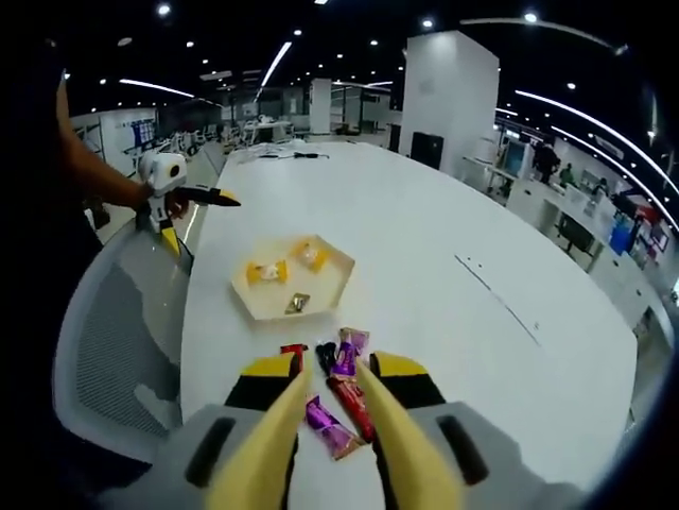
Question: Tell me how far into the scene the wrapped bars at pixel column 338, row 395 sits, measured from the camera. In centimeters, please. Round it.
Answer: 23 cm

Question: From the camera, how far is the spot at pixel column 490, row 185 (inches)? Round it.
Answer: 104 in

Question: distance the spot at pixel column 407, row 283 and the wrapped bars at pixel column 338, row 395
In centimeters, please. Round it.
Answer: 24 cm

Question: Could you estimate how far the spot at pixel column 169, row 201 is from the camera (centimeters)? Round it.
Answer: 33 cm

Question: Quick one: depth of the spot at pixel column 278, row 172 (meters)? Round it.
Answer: 0.94 m

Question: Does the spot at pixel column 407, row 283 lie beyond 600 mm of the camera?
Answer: no

